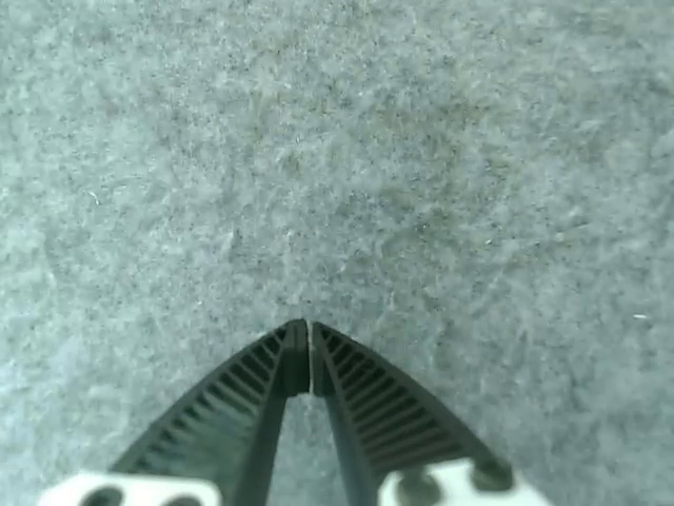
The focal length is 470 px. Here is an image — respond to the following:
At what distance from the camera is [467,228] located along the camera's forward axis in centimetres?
16.6

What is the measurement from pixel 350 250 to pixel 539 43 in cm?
11.4

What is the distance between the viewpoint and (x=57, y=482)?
137 mm

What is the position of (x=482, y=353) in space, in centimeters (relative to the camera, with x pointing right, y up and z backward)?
(4.8, -3.2, -15.5)

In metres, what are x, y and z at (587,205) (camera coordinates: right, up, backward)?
(0.090, 0.018, -0.171)

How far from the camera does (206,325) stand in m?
0.152

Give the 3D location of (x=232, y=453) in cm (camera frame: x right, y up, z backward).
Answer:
(-1.8, -3.4, -8.2)

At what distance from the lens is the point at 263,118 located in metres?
0.172

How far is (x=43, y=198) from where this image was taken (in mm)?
159

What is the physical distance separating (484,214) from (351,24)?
0.090m

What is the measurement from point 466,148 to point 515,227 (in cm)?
3.4

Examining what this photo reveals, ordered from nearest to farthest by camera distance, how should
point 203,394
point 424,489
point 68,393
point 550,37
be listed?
point 424,489 → point 203,394 → point 68,393 → point 550,37

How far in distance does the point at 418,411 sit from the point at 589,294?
10.0cm

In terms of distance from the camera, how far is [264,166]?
0.168 metres

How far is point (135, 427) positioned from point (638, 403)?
0.158m

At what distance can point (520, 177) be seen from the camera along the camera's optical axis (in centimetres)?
17.2

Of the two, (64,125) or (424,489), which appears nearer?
(424,489)

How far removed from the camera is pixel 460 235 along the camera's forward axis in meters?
0.165

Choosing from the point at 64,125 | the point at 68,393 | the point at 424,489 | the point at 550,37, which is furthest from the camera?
the point at 550,37

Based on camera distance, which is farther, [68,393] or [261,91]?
[261,91]

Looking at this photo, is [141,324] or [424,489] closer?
[424,489]

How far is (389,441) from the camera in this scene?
85 mm

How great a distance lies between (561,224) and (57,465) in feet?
0.587
